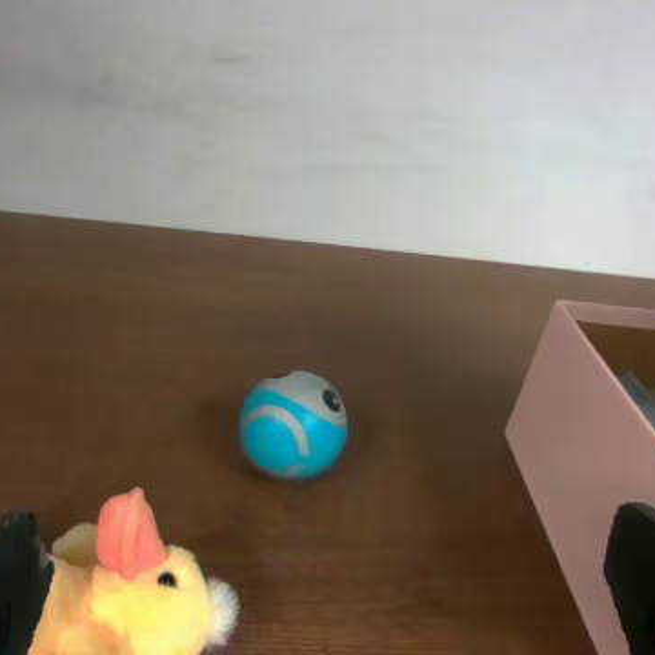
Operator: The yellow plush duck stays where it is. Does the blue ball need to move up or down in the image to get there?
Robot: Down
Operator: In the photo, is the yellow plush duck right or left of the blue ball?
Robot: Left
